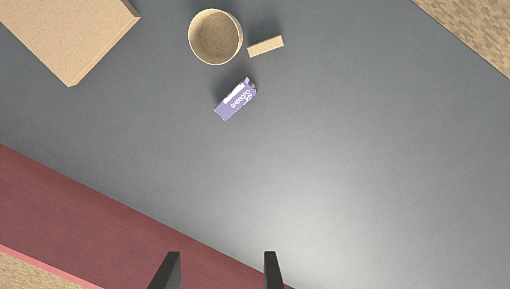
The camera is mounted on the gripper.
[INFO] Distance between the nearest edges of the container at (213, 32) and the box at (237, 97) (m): 0.038 m
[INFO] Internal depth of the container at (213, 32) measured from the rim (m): 0.051 m
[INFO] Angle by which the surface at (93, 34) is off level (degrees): 0 degrees
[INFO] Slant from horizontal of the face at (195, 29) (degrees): 88 degrees
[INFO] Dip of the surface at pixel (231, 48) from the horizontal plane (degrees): 0 degrees
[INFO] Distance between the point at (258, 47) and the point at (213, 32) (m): 0.079 m
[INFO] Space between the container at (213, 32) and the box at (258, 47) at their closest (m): 0.010 m
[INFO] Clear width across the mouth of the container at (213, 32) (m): 0.070 m
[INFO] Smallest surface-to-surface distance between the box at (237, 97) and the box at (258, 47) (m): 0.035 m
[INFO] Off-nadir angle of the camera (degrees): 27 degrees
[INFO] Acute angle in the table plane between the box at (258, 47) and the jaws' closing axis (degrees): 20 degrees
